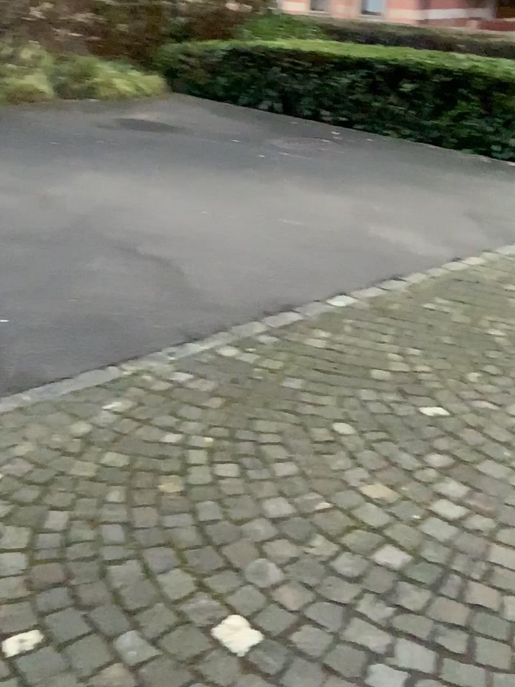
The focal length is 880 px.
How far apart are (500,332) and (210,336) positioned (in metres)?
1.34

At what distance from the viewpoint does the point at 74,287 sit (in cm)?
430

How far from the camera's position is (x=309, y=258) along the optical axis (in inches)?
194

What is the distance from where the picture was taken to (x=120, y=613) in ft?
7.25

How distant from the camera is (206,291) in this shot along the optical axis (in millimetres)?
4354

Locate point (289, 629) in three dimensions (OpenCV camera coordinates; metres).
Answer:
(0.08, 0.70, 2.20)

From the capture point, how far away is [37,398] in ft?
10.6

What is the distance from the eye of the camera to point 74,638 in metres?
2.12

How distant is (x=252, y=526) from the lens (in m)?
2.58

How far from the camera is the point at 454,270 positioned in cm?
488

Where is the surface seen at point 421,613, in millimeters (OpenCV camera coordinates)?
(412, 677, 2282)

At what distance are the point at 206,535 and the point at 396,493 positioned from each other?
0.63m

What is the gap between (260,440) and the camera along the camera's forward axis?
3.04 meters

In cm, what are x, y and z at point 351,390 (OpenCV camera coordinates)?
(36, 18, 344)
